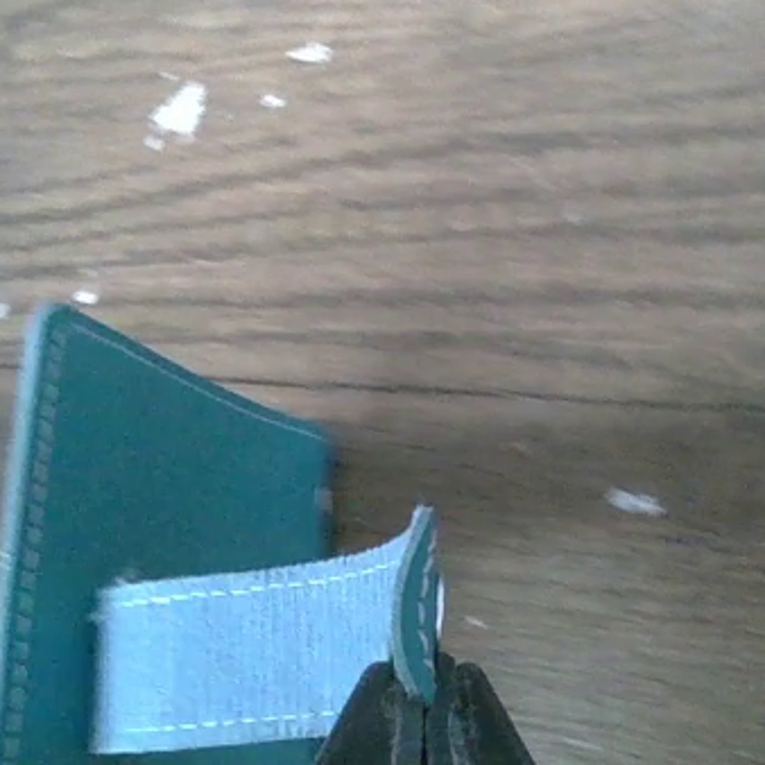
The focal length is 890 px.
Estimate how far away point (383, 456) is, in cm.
19.4
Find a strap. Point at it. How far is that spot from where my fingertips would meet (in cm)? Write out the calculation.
Where the fingertips would meet: pixel (424, 721), depth: about 9.5 cm
Strap: pixel (225, 657), depth: about 11.1 cm
Ahead = object depth - fingertip depth = 11.1 - 9.5 = 1.6 cm
Right of the fingertips: about -2.5 cm
Down from the fingertips: about -0.2 cm
Total distance = sqrt(ahead^2 + right^2 + down^2) = sqrt(1.6^2 + (-2.5)^2 + (-0.2)^2) = 3.0 cm
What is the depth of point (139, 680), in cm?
11.7
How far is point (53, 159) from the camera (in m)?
0.27
